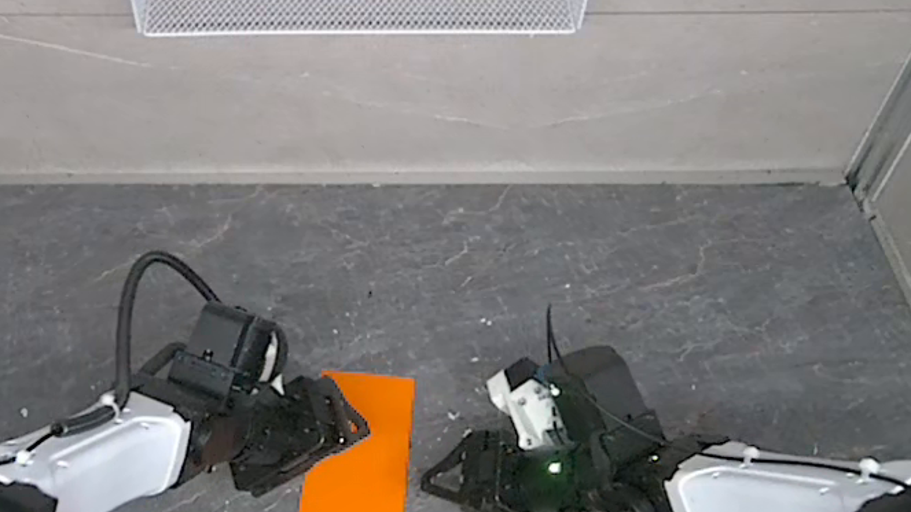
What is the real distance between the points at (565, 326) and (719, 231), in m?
0.250
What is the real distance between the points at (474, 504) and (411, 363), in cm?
25.8
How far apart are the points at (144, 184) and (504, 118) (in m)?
0.447
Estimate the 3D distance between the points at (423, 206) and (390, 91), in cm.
14.5
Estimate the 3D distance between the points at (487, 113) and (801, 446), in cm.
50.6
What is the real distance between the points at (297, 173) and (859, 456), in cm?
70.7
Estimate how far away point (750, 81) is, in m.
1.170
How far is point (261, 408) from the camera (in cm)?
82.1
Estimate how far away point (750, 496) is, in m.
0.619
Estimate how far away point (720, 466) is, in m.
0.662
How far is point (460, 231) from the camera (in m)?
1.191
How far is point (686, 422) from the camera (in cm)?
102.5
